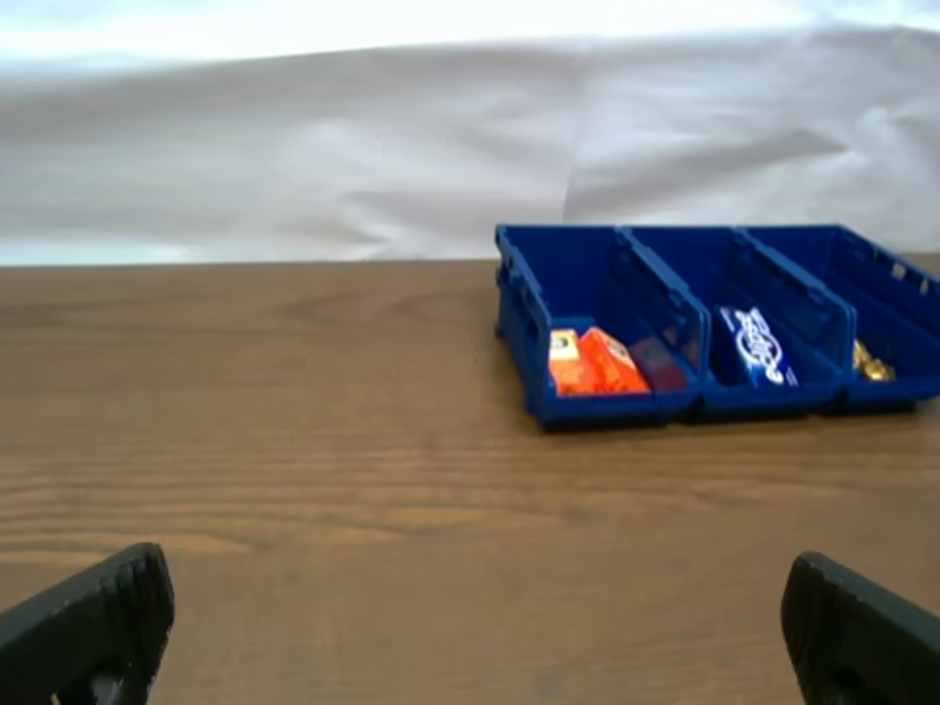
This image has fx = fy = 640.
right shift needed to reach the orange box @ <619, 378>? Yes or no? Yes.
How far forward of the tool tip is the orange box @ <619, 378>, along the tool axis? The approach-axis offset between the TCP and the orange box @ <619, 378> is 29.2 cm.
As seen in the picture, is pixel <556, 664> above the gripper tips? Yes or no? No.
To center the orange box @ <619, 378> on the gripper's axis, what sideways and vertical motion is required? The in-plane displacement from the gripper axis to the orange box @ <619, 378> amounts to 8.1 cm to the right and 12.2 cm down.
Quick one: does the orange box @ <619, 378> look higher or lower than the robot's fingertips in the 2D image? The orange box @ <619, 378> is higher in the 2D image.
